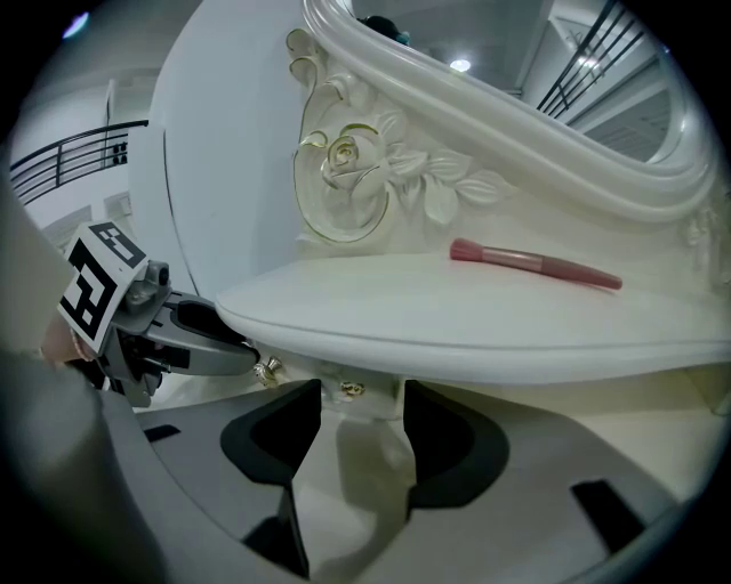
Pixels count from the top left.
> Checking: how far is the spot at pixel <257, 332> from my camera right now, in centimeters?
7.8
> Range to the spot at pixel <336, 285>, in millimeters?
103
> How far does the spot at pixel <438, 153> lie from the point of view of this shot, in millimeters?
109
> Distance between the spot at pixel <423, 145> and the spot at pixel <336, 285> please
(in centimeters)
13.6
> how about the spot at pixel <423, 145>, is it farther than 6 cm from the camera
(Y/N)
Y
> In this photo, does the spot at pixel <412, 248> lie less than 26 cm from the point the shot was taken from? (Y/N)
Y
